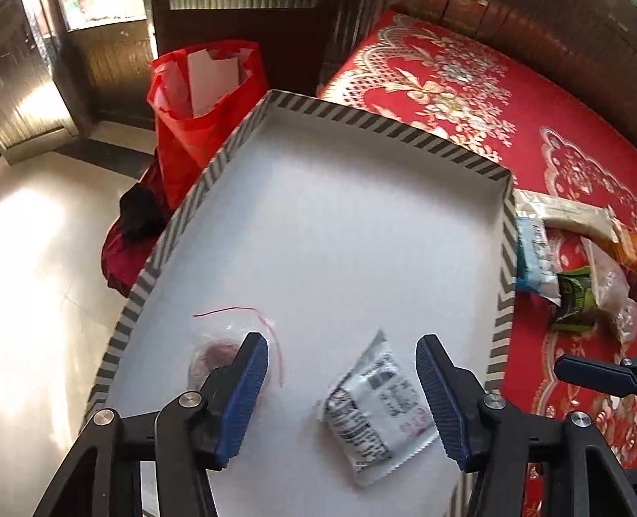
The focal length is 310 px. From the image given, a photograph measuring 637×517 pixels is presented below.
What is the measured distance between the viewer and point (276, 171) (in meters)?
0.247

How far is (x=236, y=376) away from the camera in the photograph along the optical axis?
0.296ft

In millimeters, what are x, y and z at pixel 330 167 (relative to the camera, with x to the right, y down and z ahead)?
(9, -76, 252)

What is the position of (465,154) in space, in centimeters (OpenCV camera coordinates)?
(12.2, -8.9, 23.2)

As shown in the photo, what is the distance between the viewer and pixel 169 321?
0.619 ft

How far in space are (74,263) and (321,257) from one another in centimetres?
128.6

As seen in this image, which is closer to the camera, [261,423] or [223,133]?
[261,423]

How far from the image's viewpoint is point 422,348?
108mm

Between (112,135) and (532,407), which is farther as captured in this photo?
(112,135)

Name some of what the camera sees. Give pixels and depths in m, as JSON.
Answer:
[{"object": "tray", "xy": [345, 114], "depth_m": 0.245}, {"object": "white printed packet", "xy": [378, 409], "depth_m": 0.155}, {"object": "red patterned cloth", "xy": [451, 84], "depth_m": 0.343}]

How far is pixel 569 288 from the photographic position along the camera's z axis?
0.646 feet

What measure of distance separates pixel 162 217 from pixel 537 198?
0.643 meters

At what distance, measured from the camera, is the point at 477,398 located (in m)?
0.074

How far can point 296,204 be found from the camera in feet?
0.771

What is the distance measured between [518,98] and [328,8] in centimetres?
36.0

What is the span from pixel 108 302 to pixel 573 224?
1.278m

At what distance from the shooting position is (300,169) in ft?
0.818

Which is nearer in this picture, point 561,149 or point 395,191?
point 395,191
